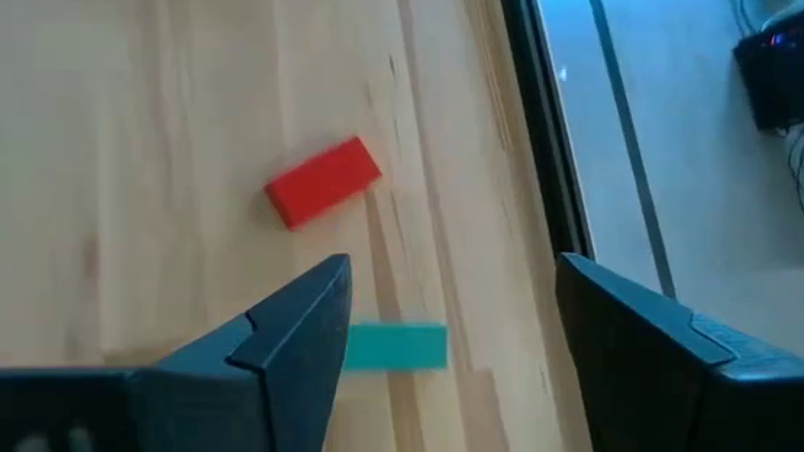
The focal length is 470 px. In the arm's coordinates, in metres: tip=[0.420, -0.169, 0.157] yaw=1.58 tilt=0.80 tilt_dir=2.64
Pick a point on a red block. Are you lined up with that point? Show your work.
Red block: at (339, 171)
Spot straight below the gripper: (293, 313)
Error right in the image ≈ 0.017 m
Error up in the image ≈ 0.079 m
Image right, in the arm's axes = (cos(yaw), sin(yaw)) = (cos(1.58), sin(1.58)) = (-0.009, 1.000)
Image up, in the arm's axes = (-sin(yaw), cos(yaw)) = (-1.000, -0.009)
Move = error right × image right + error up × image up = 0.017 × (-0.009, 1.000) + 0.079 × (-1.000, -0.009) = (-0.079, 0.016) m
Target = tip + move = (0.420, -0.169) + (-0.079, 0.016) = (0.341, -0.153) m
Length of the move = √((-0.079)² + 0.016²) = 0.081 m
Lined up (within 0.02 m)? 0.081 ≥ 0.02, so no
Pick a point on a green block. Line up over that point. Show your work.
Green block: at (397, 348)
Spot straight below the gripper: (293, 313)
Error right in the image ≈ 0.057 m
Error up in the image ≈ -0.018 m
Image right, in the arm's axes = (cos(yaw), sin(yaw)) = (cos(1.58), sin(1.58)) = (-0.009, 1.000)
Image up, in the arm's axes = (-sin(yaw), cos(yaw)) = (-1.000, -0.009)
Move = error right × image right + error up × image up = 0.057 × (-0.009, 1.000) + (-0.018) × (-1.000, -0.009) = (0.017, 0.057) m
Target = tip + move = (0.420, -0.169) + (0.017, 0.057) = (0.437, -0.112) m
Length of the move = √(0.017² + 0.057²) = 0.059 m
Lined up already (within 0.02 m)? 0.059 ≥ 0.02, so no
